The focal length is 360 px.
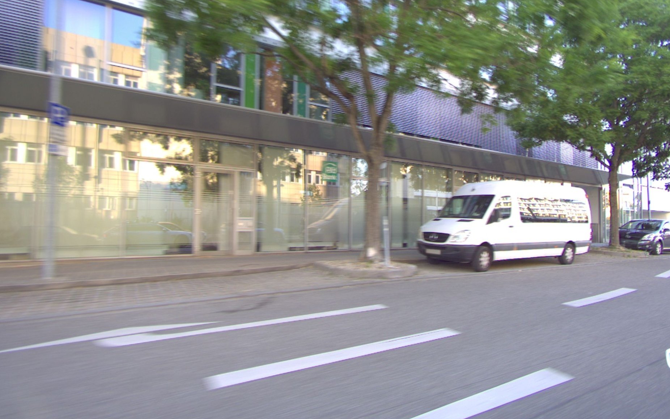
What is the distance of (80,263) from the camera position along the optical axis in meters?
8.61

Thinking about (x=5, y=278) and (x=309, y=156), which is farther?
(x=309, y=156)

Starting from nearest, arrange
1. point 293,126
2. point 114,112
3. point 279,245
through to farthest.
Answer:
point 114,112, point 293,126, point 279,245

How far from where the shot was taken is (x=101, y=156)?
9.87 m

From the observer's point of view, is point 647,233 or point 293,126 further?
point 647,233

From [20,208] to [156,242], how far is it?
3.11 meters

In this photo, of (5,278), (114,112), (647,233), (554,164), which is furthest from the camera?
(554,164)

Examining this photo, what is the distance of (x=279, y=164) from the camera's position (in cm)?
1242

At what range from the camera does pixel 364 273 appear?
800cm

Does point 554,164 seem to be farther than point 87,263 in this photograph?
Yes

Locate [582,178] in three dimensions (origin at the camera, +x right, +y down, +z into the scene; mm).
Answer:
(15000, -1798, 21440)

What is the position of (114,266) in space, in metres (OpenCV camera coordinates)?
(-5.07, 1.27, 8.26)

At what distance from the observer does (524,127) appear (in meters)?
13.4

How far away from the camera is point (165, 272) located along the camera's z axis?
7679 millimetres

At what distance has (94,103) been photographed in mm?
8910

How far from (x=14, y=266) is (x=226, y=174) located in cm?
546

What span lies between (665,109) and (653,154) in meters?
7.47

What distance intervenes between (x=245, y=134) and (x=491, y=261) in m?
8.79

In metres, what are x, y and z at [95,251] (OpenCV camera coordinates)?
(-6.46, 1.08, 9.67)

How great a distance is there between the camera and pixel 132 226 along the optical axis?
9.94 m

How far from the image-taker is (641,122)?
15.4 meters

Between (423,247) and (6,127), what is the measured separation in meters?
11.2

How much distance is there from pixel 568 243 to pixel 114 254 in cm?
1426
